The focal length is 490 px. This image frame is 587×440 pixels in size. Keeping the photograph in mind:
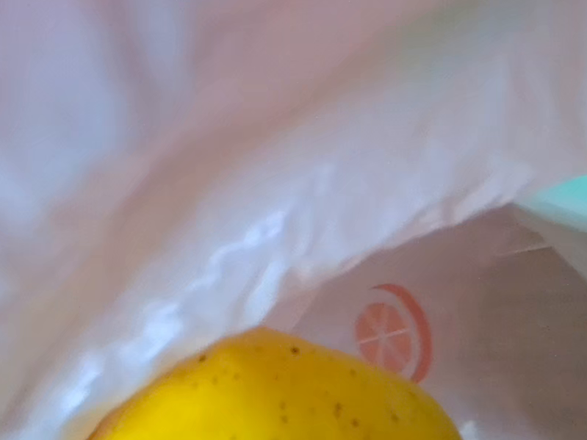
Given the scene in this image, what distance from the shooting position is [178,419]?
0.076 metres

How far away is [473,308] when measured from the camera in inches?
7.67

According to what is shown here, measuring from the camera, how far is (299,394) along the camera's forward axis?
0.258ft

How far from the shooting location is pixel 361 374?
86 mm

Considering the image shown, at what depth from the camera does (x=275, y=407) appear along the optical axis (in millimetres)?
76

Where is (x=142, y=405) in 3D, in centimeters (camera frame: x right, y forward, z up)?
(-2.4, 8.0, -2.8)

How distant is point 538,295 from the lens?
183mm

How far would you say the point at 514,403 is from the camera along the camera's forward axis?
179 millimetres

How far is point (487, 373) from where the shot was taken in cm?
18.7

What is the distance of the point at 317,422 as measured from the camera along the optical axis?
0.248 ft
